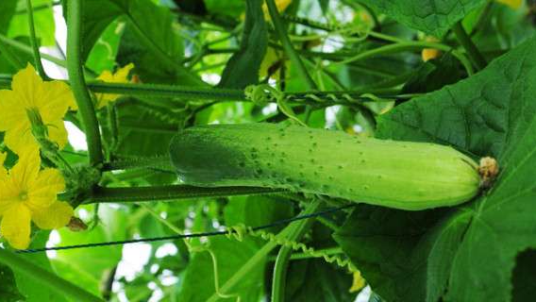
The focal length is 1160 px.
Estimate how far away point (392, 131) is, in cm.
50.9
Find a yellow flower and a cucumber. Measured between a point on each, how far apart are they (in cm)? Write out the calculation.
Yellow flower: at (20, 196), depth ≈ 48.2 cm
Cucumber: at (326, 163), depth ≈ 45.9 cm
Gap across the image ≈ 12.6 cm
Depth gap = 48.2 - 45.9 = 2.3 cm
Total distance = √(gap across the image² + depth gap²) = √(12.6² + 2.3²) = 12.8 cm
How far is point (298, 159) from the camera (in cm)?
46.7
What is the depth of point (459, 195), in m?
0.432
